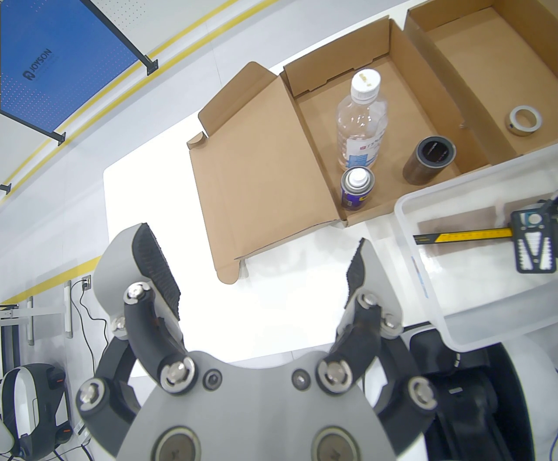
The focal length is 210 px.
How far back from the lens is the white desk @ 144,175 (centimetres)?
56.3 cm.
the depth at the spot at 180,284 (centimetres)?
47.6 cm.
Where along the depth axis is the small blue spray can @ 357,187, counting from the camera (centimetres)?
28.3 cm.
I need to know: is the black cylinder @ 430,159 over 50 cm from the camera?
No.
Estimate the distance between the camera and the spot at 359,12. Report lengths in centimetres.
131.6 cm.
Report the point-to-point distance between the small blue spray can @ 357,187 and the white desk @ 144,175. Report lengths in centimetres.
54.5 cm.
